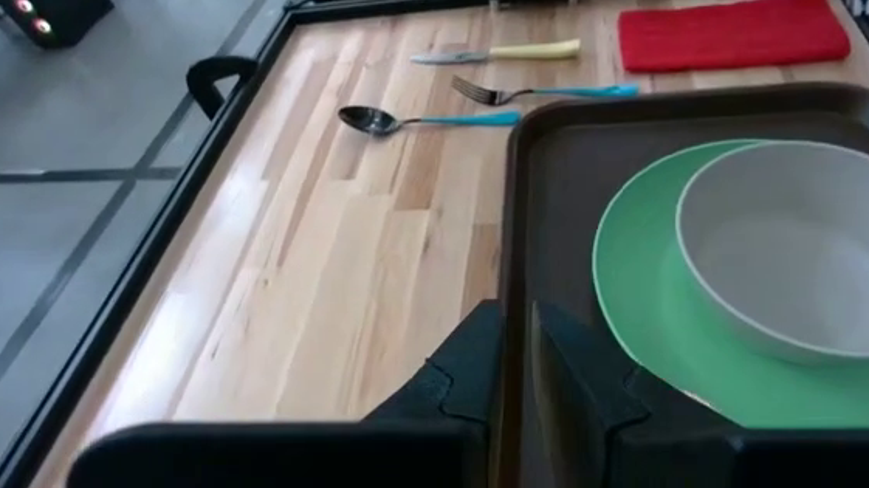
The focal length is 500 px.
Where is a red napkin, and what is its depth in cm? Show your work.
Position in the image: (781, 28)
Endpoints: (620, 44), (839, 22)
Span in pixels = sqrt((839 - 620)**2 + (44 - 22)**2) = 220 px
True span ~ 23.9 cm
Distance = focal length * true span / span in pixels = 500 * 23.9 / 220 = 54.3 cm
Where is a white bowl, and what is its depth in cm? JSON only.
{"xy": [823, 240], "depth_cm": 38.5}
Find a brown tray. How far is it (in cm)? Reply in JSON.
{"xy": [583, 143], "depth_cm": 51.7}
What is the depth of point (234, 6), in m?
2.811
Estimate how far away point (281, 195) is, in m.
0.541
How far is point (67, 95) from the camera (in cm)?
248.2
